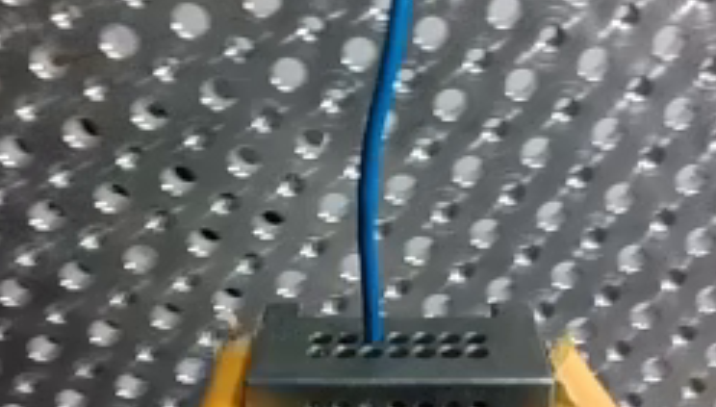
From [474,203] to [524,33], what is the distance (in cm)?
5.0

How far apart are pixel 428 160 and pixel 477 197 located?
0.019 meters

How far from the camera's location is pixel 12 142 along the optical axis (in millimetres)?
246

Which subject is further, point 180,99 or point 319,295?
point 319,295

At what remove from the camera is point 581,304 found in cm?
26.2

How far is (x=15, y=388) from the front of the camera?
275 mm

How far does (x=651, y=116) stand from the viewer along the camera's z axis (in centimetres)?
24.1

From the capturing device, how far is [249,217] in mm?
253

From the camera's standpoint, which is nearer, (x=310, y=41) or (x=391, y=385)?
(x=391, y=385)

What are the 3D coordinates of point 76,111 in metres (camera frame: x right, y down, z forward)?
(-0.077, -0.025, 0.243)

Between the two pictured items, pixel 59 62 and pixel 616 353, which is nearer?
pixel 59 62

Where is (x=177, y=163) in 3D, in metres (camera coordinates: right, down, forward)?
(-0.051, -0.011, 0.248)

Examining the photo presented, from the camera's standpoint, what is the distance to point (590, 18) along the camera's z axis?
231mm

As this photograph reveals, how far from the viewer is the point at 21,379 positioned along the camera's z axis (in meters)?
0.275

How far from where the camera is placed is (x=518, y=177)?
24.8 centimetres

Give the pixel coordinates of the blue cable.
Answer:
[388,96]

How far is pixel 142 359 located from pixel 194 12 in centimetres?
10.9

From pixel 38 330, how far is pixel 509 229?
146mm
